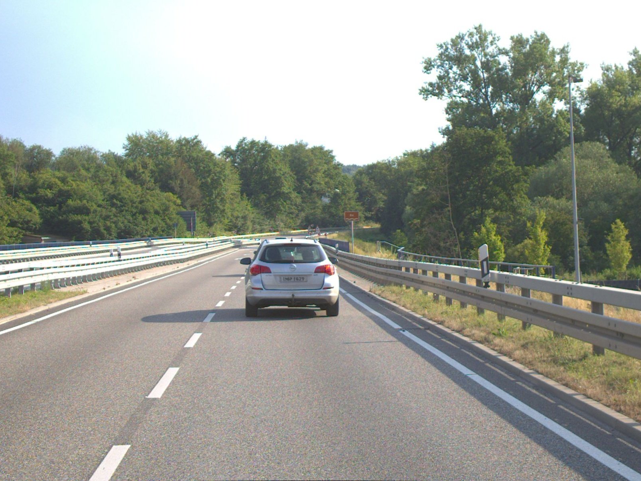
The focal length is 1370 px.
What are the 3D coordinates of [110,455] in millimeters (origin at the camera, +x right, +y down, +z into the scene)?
(-1512, 1541, 9883)

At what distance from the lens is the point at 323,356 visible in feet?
63.6

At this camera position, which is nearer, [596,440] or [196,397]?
[596,440]

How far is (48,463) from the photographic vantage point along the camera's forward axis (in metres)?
9.56

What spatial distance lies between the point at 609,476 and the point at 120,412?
196 inches

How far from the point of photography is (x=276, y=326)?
87.3ft

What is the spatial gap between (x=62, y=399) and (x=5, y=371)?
11.4ft

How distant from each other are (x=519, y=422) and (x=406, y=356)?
7201 millimetres

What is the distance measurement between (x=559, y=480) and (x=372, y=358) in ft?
32.5

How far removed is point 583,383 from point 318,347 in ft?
26.3

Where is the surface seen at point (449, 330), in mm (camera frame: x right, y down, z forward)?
(2180, 1513, 23254)

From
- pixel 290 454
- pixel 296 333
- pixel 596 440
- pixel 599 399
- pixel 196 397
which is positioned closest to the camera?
pixel 290 454

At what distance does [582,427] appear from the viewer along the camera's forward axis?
1162cm

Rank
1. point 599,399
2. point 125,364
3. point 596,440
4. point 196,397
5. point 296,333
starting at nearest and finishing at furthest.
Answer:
point 596,440 → point 599,399 → point 196,397 → point 125,364 → point 296,333

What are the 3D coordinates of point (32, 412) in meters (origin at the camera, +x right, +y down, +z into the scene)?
(-2.64, 1.57, 12.56)

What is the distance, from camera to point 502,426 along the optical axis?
11.8 meters

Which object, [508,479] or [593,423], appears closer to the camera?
[508,479]

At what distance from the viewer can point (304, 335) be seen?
23958mm

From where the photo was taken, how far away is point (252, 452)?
33.2ft

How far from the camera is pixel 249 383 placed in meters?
15.3

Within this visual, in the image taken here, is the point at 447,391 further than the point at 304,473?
Yes

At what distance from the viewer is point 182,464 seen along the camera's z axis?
950 centimetres

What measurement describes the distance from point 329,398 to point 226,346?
7.59m
